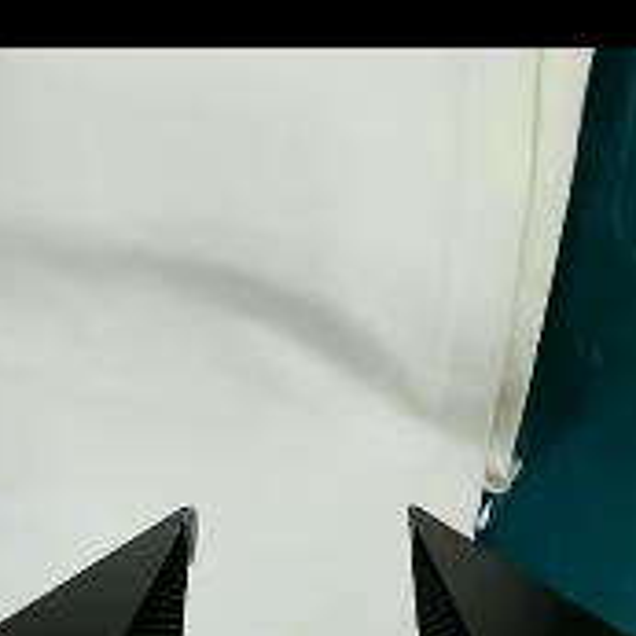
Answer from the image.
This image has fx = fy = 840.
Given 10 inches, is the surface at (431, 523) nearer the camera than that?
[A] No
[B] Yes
B
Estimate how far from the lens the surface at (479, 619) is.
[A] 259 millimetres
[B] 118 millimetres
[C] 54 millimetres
B
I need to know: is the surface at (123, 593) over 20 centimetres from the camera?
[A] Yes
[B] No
B
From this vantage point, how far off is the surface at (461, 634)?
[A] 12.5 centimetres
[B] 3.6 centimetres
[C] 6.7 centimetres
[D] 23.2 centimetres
A
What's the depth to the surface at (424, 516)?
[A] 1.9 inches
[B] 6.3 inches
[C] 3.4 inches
B
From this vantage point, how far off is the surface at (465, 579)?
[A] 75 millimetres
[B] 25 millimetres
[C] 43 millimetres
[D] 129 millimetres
D
